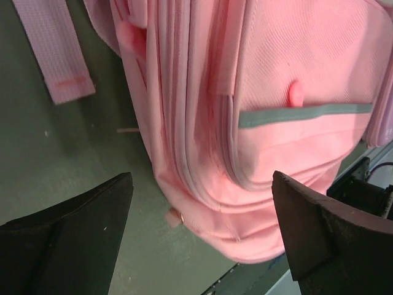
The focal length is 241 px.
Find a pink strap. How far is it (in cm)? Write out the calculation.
Location: (54, 49)
Edges: (34, 54), (77, 37)
Size in pixels = sqrt((77 - 34)^2 + (54 - 37)^2) = 46 px
Actual size ≈ 2.6 cm
Distance from the camera = focal length * actual size / size in pixels = 241 * 2.6 / 46 = 13.6 cm
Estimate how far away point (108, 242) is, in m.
0.113
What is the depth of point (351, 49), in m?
0.200
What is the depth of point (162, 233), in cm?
23.5
